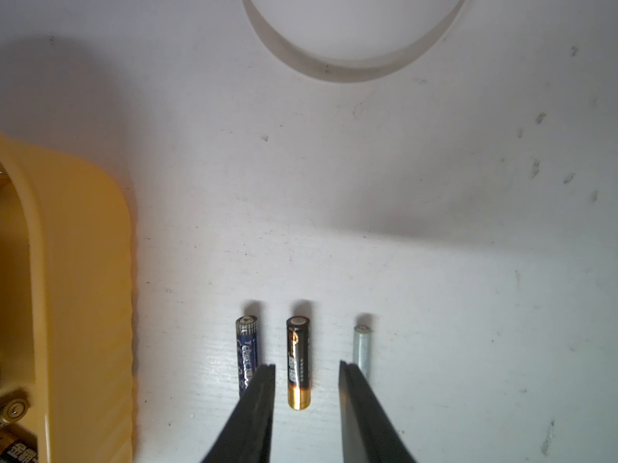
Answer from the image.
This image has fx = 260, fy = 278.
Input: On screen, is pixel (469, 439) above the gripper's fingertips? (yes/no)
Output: No
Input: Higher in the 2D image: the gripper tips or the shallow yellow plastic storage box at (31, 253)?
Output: The shallow yellow plastic storage box at (31, 253)
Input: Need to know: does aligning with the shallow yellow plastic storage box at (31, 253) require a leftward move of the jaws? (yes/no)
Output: Yes
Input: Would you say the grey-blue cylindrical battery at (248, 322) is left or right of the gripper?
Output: Left
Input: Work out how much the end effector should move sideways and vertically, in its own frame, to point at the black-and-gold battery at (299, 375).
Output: 3mm left, 51mm down
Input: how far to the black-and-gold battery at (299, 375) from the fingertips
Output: 64mm
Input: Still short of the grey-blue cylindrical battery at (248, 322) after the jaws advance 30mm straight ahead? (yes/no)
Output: Yes
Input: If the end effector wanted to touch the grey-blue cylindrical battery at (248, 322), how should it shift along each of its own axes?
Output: 34mm left, 29mm down, 54mm forward
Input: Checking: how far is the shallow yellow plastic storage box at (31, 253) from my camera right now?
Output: 102mm
